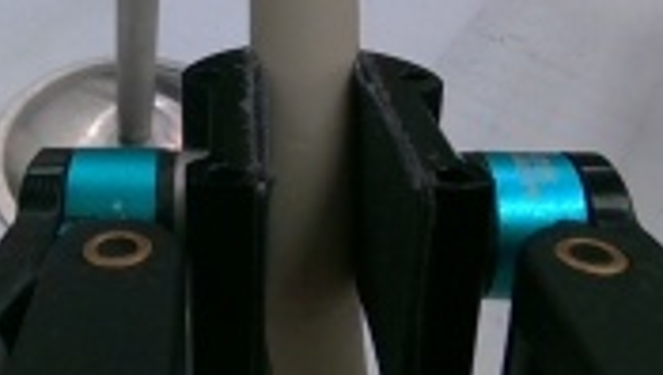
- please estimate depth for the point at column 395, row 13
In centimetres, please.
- The point at column 395, row 13 lies at roughly 54.2 cm from the camera.
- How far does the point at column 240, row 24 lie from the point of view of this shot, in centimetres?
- The camera is separated from the point at column 240, row 24 by 50.7 cm.
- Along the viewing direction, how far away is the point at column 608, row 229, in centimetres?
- The range from the camera to the point at column 608, row 229 is 7.8 cm.
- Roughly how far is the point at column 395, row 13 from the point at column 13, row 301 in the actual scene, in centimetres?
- The segment joining the point at column 395, row 13 and the point at column 13, row 301 has a length of 49.4 cm.
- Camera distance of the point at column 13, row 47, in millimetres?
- Measured from the camera, the point at column 13, row 47 is 457 mm away.
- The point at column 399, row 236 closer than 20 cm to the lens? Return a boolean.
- True
